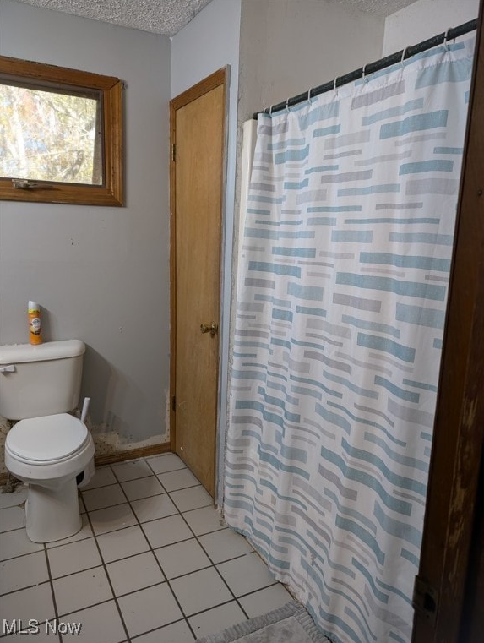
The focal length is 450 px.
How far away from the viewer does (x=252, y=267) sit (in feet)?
5.77

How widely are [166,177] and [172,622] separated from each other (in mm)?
2045

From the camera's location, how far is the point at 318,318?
1500 mm

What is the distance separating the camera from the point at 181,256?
2425 mm

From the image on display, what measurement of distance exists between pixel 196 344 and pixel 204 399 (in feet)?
0.93

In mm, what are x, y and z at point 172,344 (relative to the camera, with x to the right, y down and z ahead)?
(-402, 132, 2613)

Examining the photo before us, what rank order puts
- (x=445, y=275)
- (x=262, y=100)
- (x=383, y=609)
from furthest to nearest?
(x=262, y=100), (x=383, y=609), (x=445, y=275)

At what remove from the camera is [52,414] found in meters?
2.21

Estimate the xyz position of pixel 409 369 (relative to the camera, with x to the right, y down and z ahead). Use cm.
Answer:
(43, 12, 116)

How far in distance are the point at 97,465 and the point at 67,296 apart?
0.97 metres

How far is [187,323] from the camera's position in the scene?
2.42 meters

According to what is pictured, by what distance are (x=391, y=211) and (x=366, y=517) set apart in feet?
2.92

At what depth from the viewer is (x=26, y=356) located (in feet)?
6.90

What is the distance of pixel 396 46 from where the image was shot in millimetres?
1987

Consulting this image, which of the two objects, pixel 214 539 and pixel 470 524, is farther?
pixel 214 539

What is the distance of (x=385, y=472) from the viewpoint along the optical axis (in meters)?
1.25

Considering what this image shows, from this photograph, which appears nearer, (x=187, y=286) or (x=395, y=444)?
(x=395, y=444)

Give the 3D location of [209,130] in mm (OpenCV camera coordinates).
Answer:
(-143, -852, 2011)

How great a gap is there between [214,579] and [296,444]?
675 mm

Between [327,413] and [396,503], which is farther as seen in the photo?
[327,413]

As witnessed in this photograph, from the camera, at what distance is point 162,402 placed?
2.69 m

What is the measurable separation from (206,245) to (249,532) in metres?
1.31

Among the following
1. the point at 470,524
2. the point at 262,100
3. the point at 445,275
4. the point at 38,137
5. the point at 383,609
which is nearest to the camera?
the point at 470,524
